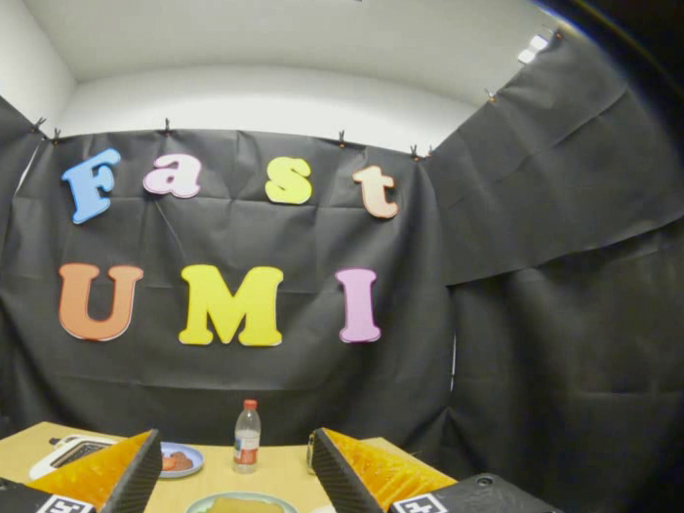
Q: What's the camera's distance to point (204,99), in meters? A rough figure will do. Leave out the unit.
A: 1.5
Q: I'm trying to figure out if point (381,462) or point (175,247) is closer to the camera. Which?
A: point (381,462)
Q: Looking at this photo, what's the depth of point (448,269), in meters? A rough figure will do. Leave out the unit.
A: 1.3
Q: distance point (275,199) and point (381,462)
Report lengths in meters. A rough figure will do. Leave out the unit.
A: 1.2
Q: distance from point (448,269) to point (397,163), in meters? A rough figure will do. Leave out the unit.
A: 0.6
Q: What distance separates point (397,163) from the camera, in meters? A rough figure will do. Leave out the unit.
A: 1.5
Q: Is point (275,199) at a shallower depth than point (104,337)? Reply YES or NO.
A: NO
